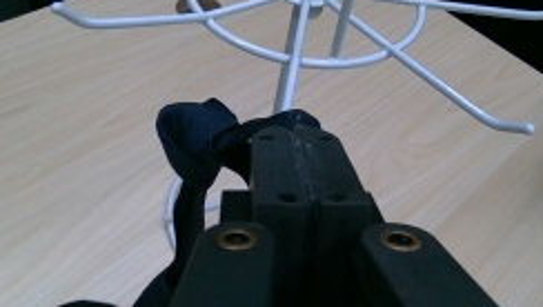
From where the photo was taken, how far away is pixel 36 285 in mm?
313

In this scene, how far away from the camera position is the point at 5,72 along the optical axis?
1.391 ft

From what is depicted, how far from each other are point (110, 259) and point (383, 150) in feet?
0.81

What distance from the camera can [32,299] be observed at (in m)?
0.31

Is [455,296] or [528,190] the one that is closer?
[455,296]

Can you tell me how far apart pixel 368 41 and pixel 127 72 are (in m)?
0.26

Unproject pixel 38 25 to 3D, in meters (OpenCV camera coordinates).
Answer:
(-0.228, -0.125, 0.468)

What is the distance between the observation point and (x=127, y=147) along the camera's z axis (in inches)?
15.51

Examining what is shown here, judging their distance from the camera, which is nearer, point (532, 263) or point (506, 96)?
point (532, 263)

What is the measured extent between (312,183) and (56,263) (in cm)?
28.8

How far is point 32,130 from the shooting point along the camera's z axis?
390 mm

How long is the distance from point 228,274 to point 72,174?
0.34m

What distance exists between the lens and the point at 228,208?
0.308 feet

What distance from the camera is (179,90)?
443 millimetres

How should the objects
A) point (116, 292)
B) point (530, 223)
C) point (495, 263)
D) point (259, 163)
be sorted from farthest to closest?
point (530, 223)
point (495, 263)
point (116, 292)
point (259, 163)

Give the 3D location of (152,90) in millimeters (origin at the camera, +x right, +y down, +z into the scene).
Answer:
(-108, -57, 438)

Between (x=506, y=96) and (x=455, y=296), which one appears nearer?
(x=455, y=296)

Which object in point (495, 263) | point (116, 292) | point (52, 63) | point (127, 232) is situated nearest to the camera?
point (116, 292)

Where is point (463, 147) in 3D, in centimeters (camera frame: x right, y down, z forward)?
(17.8, -0.5, 45.3)

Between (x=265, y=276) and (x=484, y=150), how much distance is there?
1.434 feet

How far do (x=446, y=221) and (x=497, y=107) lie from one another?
6.48 inches

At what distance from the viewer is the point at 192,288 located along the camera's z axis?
0.213ft

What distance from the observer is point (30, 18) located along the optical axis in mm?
472
